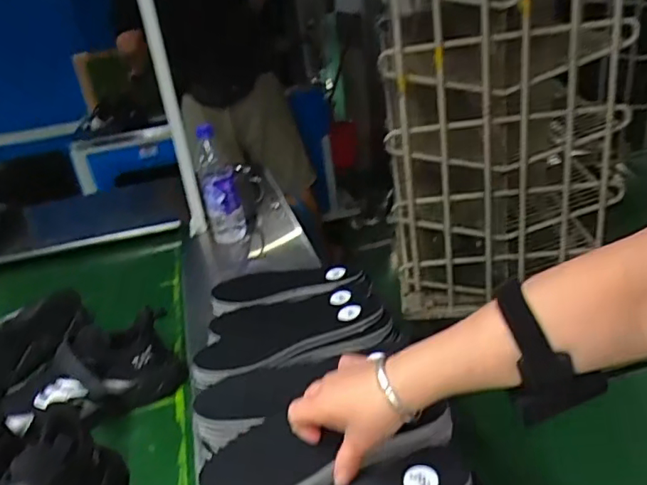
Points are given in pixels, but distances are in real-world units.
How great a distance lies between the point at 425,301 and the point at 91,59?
1338mm

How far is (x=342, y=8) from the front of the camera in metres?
2.44

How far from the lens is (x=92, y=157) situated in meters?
1.94

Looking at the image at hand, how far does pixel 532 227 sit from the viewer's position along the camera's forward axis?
5.245 feet

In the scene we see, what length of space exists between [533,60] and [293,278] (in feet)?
3.17

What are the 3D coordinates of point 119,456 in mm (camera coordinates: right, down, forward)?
(-228, 241, 619)

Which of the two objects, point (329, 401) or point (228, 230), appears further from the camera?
point (228, 230)

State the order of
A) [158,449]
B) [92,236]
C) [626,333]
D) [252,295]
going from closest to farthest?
[626,333], [158,449], [252,295], [92,236]

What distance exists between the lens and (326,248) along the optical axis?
207.4cm

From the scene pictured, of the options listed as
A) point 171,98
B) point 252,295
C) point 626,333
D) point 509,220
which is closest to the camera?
point 626,333

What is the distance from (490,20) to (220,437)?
1.23 meters

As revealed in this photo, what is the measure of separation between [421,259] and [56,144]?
147.0cm

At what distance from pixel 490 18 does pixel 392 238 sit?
3.870ft

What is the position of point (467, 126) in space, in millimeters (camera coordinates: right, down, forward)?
(372, -299, 1429)

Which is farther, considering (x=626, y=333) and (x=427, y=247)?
(x=427, y=247)

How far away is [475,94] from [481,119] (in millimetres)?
74

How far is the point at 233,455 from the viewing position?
47.1 centimetres

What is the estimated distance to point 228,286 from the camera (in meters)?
0.77

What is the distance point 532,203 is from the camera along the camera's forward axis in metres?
1.57

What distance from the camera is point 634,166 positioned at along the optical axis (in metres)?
2.53

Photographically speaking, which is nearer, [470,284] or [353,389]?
[353,389]

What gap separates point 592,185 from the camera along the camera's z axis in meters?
1.53

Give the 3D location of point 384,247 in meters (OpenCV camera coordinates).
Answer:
(0.265, 0.020, 2.392)
